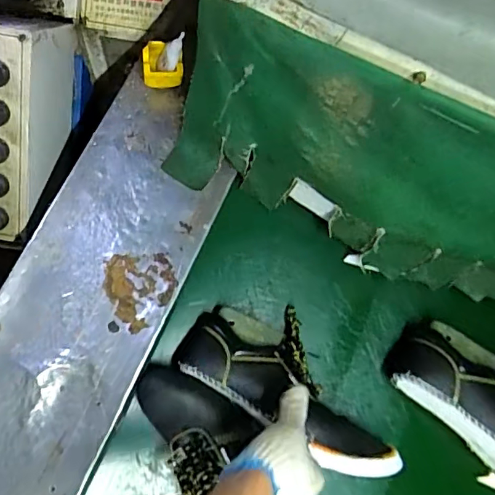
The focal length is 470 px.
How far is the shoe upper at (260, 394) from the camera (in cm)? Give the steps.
Edge pixels: (192, 324), (403, 469)
Real size ≈ 33.5 cm
Size in the image = √((403 − 192)² + (469 − 324)²) = 256 px
Depth = focal length × real size ÷ size in the image = 470 × 33.5 ÷ 256 = 61.5 cm
